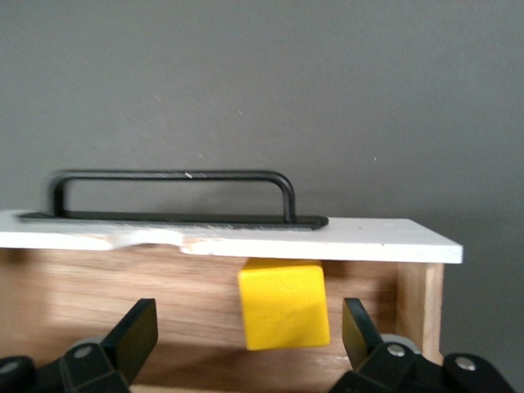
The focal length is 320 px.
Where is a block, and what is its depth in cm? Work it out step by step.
Position in the image: (282, 291)
Opposite edges: (241, 305), (325, 298)
Span in the image = √((325 − 241)² + (305 − 298)²) = 84 px
Actual span ≈ 4.4 cm
Distance from the camera = focal length × actual span / span in the image = 320 × 4.4 / 84 = 16.8 cm
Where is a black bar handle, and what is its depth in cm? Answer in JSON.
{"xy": [62, 178], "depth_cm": 20.0}
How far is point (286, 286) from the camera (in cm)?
16.5
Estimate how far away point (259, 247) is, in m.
0.162
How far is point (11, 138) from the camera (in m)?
0.366
